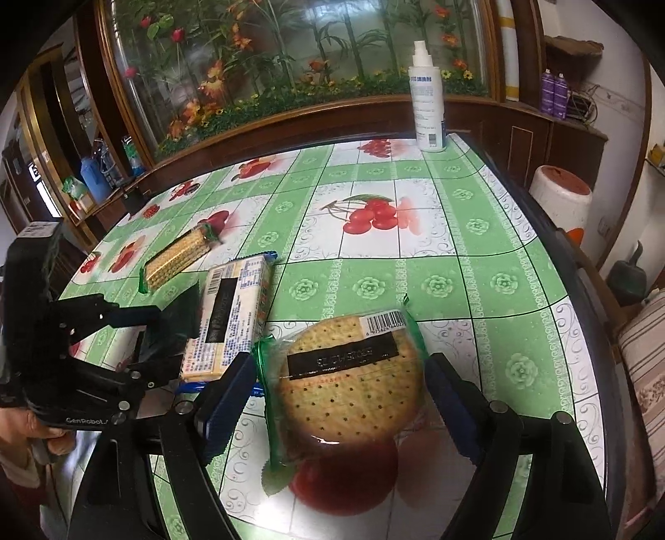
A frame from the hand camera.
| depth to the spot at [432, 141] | 12.1 inches. |
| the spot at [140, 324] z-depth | 6.6 inches. |
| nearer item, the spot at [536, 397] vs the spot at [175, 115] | The spot at [536, 397]. |
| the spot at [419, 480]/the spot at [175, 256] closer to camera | The spot at [419, 480]. |
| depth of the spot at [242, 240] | 10.0 inches. |
